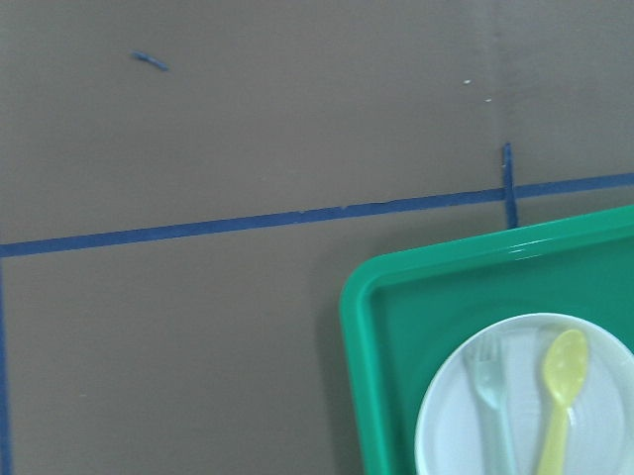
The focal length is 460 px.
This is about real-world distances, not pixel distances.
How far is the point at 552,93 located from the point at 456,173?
9.7 centimetres

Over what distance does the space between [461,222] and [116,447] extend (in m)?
0.314

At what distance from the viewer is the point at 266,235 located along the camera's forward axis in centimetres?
35.1

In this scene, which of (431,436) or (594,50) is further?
(594,50)

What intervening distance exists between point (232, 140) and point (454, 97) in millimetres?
172

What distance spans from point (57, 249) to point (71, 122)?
0.097 metres

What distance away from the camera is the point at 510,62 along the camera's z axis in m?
0.353

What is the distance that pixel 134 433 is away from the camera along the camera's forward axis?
349 mm

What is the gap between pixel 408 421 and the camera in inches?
13.04

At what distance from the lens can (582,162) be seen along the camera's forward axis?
35.7 centimetres

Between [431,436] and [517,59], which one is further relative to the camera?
[517,59]

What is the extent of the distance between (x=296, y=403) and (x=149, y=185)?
20.0cm

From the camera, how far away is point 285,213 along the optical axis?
34.9 cm

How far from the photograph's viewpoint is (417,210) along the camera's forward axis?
353mm

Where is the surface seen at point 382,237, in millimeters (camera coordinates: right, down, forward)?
(50, -2, 350)

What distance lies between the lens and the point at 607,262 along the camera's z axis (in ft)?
1.127

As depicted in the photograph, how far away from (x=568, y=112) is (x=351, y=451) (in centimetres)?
30.8

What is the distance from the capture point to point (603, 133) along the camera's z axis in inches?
14.00

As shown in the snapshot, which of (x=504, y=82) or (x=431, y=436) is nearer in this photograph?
(x=431, y=436)

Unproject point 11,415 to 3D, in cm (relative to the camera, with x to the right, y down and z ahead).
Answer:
(-22.9, 13.1, 34.3)

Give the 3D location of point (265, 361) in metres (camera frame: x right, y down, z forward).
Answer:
(-0.039, 0.092, 0.350)
